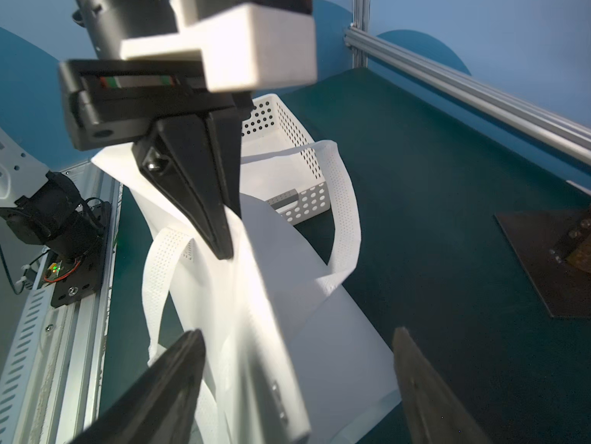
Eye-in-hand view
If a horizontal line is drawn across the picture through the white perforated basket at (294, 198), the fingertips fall below it.
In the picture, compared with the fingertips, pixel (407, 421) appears lower.
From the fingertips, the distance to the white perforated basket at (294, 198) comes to 28.2 cm.
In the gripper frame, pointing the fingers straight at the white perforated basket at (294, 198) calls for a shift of 0.5 cm left and 7.4 cm down.
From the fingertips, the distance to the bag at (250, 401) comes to 3.9 cm.
